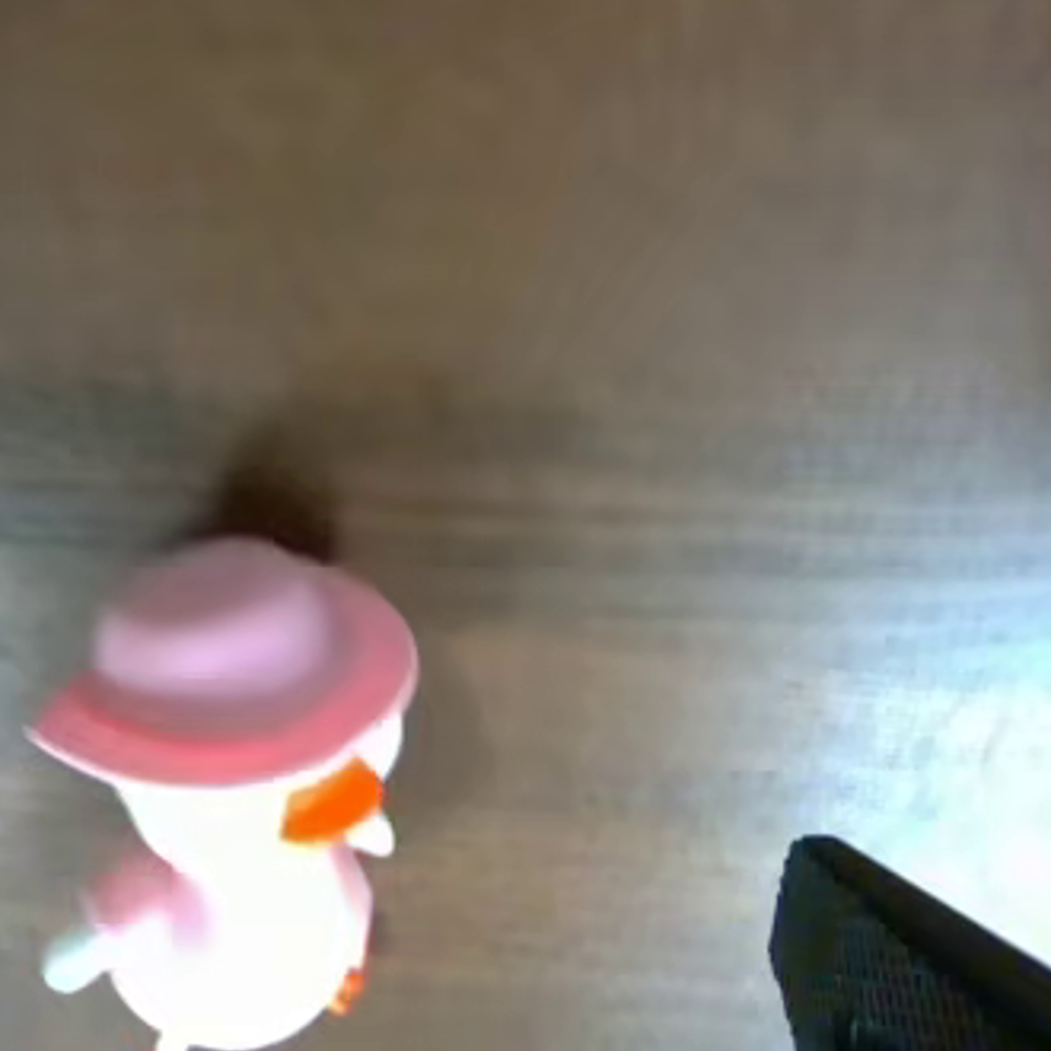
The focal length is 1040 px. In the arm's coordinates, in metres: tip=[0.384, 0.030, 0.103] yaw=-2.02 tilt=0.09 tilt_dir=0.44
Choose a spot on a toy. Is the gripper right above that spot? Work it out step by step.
Toy: at (230, 714)
Where the gripper would land: (416, 480)
Error right in the picture ≈ -0.026 m
Error up in the picture ≈ -0.022 m
Picture right, in the arm's axes = (cos(yaw), sin(yaw)) = (cos(-2.02), sin(-2.02)) = (-0.434, -0.901)
Picture up, in the arm's axes = (-sin(yaw), cos(yaw)) = (0.901, -0.434)
Move = error right × picture right + error up × picture up = -0.026 × (-0.434, -0.901) + (-0.022) × (0.901, -0.434) = (-0.009, 0.033) m
Target = tip + move = (0.384, 0.030) + (-0.009, 0.033) = (0.375, 0.063) m
Distance to move = √((-0.009)² + 0.033²) = 0.034 m
Lined up (within 0.02 m)? 0.034 ≥ 0.02, so no
